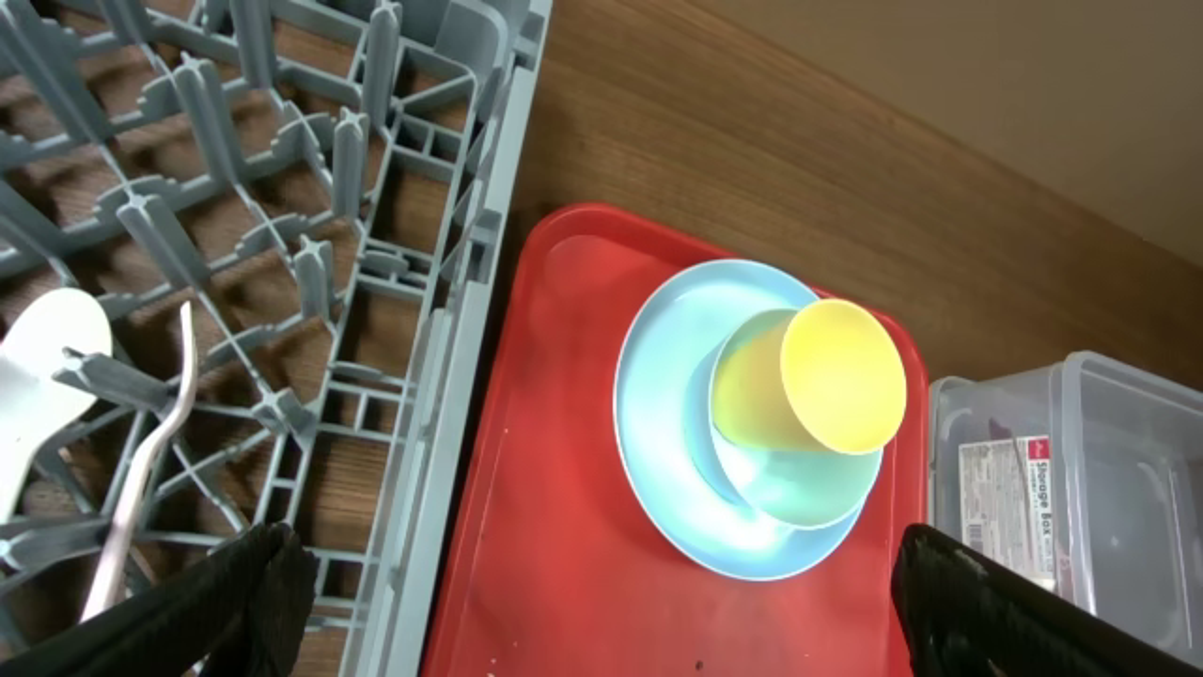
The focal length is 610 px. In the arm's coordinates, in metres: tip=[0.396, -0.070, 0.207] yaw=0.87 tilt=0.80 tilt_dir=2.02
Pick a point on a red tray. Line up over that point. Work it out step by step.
Red tray: at (574, 598)
Spot straight below the gripper: (457, 525)
Offset right in the picture ≈ 0.080 m
Offset up in the picture ≈ -0.040 m
Picture right, in the arm's axes = (cos(yaw), sin(yaw)) = (cos(0.87), sin(0.87)) = (0.645, 0.764)
Picture up, in the arm's axes = (-sin(yaw), cos(yaw)) = (-0.764, 0.645)
Move = offset right × picture right + offset up × picture up = 0.080 × (0.645, 0.764) + (-0.040) × (-0.764, 0.645) = (0.082, 0.035) m
New position = tip + move = (0.396, -0.070) + (0.082, 0.035) = (0.478, -0.035) m
Distance to move = √(0.082² + 0.035²) = 0.089 m
Lined up already (within 0.02 m)? 0.089 ≥ 0.02, so no
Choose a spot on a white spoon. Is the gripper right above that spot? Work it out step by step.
White spoon: at (61, 322)
Spot straight below the gripper: (457, 525)
Offset right in the picture ≈ -0.138 m
Offset up in the picture ≈ 0.067 m
Picture right, in the arm's axes = (cos(yaw), sin(yaw)) = (cos(0.87), sin(0.87)) = (0.645, 0.764)
Picture up, in the arm's axes = (-sin(yaw), cos(yaw)) = (-0.764, 0.645)
Move = offset right × picture right + offset up × picture up = -0.138 × (0.645, 0.764) + 0.067 × (-0.764, 0.645) = (-0.140, -0.062) m
New position = tip + move = (0.396, -0.070) + (-0.140, -0.062) = (0.256, -0.132) m
Distance to move = √((-0.140)² + (-0.062)²) = 0.153 m
Lined up (within 0.02 m)? 0.153 ≥ 0.02, so no
